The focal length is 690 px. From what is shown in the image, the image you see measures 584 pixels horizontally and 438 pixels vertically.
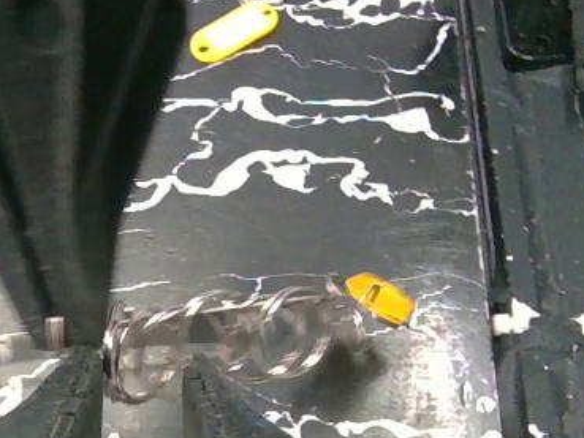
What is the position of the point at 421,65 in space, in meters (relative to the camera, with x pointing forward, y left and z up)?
(0.358, -0.060, 0.073)

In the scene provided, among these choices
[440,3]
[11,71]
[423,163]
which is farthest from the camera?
[440,3]

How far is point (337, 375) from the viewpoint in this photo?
27.5 centimetres

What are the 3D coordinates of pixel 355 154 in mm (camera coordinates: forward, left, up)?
(331, -27, 29)

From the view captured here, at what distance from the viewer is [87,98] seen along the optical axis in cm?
12.6

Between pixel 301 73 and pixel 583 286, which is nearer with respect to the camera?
pixel 583 286

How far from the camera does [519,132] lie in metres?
0.341

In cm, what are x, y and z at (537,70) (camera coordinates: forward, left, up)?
(35.7, -11.2, 6.9)

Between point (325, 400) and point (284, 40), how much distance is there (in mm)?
191

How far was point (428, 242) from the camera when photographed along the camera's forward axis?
0.307 metres

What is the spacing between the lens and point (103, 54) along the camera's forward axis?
12.9 cm

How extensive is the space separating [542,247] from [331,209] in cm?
8.7

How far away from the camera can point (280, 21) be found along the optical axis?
37.6 centimetres

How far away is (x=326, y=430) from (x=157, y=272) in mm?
98

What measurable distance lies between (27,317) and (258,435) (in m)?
0.066

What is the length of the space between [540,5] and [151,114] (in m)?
0.274

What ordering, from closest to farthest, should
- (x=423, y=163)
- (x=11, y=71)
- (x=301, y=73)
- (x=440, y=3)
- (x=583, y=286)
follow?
(x=11, y=71)
(x=583, y=286)
(x=423, y=163)
(x=301, y=73)
(x=440, y=3)

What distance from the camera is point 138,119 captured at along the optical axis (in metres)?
0.149

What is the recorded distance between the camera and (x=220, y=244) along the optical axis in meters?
0.305

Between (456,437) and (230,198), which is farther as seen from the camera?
(230,198)

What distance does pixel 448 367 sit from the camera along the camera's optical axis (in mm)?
278

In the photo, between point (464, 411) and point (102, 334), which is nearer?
point (102, 334)

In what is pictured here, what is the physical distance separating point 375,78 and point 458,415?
0.168 metres
